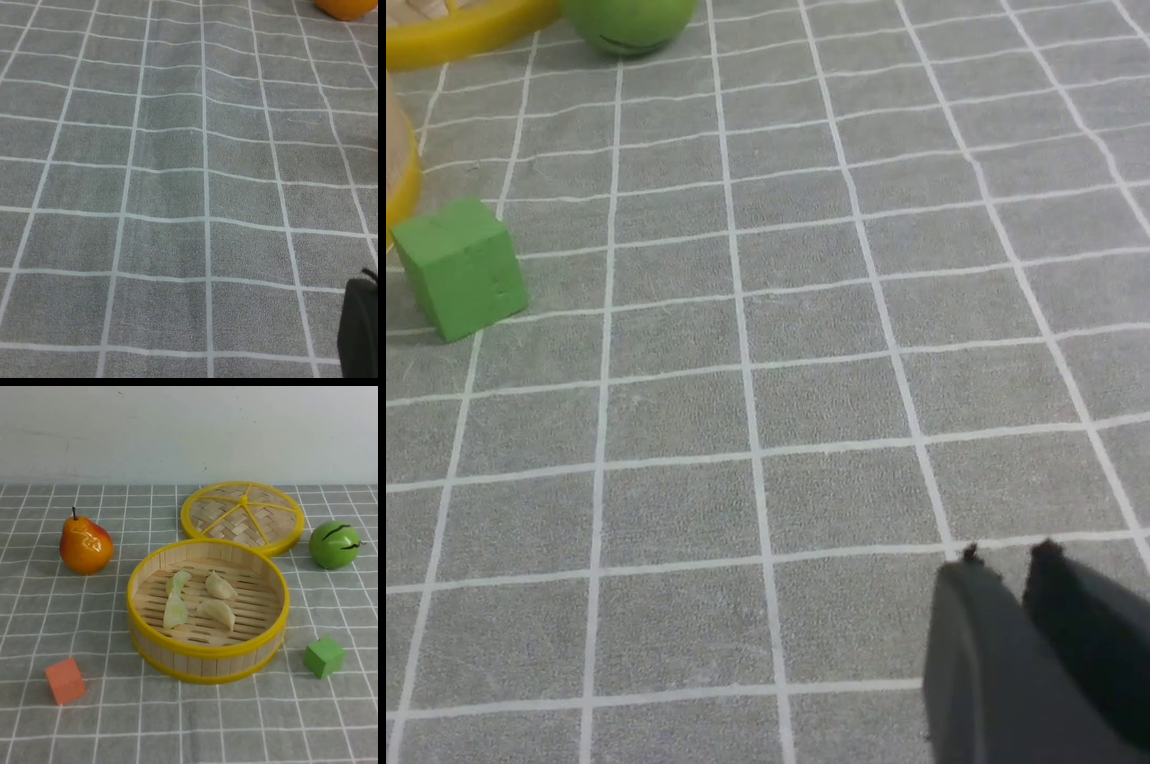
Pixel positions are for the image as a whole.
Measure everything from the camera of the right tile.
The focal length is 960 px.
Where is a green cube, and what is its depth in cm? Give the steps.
Position in the image: (460, 266)
Edge pixels: (437, 210), (489, 325)
Apparent size = √((489 − 437)² + (325 − 210)²) = 126 px
True size ≈ 4.6 cm
Distance = focal length × true size ÷ apparent size = 960 × 4.6 ÷ 126 = 35.0 cm
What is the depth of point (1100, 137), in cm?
39.2
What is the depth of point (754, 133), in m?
0.436
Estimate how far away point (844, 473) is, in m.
0.284
